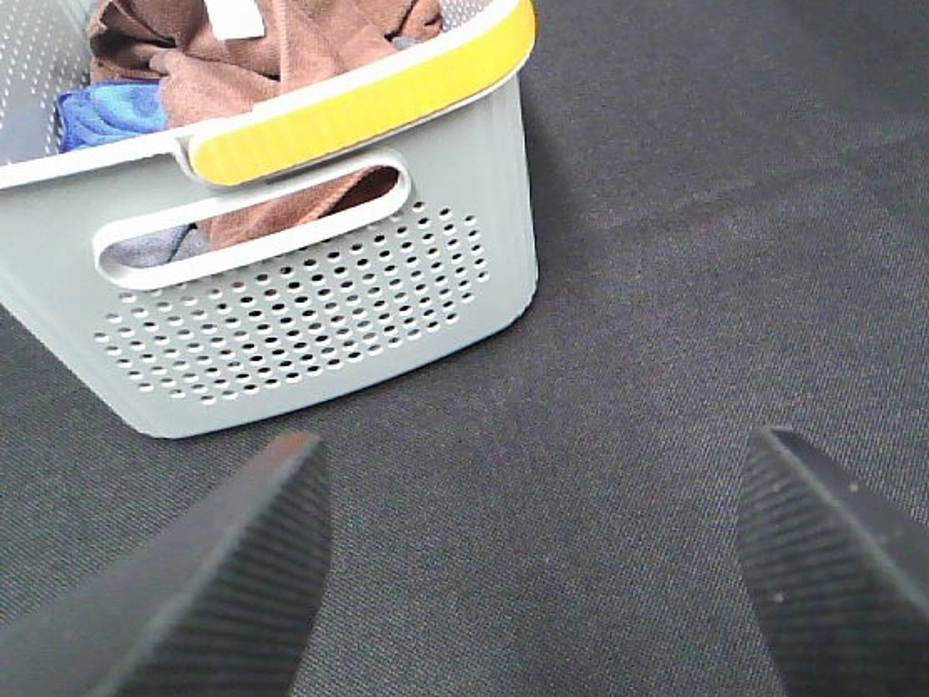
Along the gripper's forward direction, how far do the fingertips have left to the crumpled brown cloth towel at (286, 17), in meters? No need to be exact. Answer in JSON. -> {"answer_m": 0.38}
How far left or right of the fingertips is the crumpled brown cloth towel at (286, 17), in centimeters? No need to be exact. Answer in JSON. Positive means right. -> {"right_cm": -13}
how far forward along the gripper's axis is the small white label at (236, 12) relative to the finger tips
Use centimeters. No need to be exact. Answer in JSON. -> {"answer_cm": 39}
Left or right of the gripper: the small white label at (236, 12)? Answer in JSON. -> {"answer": "left"}
